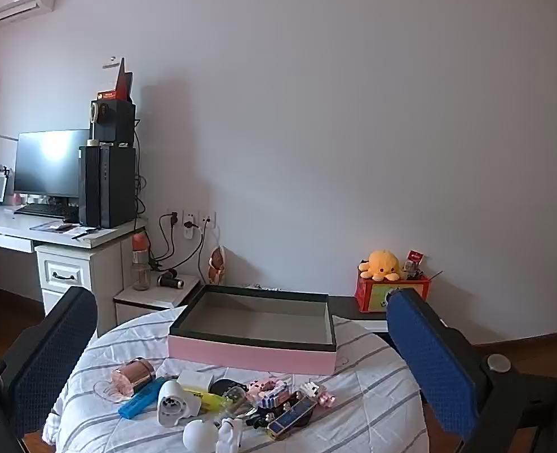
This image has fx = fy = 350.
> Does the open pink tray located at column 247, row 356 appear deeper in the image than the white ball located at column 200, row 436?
yes
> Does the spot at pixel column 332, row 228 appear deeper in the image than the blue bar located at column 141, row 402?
yes
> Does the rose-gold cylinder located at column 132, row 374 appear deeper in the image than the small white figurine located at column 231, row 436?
yes
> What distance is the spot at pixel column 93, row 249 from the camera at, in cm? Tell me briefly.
The depth of the spot at pixel column 93, row 249 is 123.0 cm.
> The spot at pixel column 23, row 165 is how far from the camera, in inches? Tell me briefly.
The range from the camera to the spot at pixel column 23, row 165 is 60.1 in.
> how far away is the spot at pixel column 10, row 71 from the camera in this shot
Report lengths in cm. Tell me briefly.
From the lens, the spot at pixel column 10, row 71 is about 161.3 cm away.
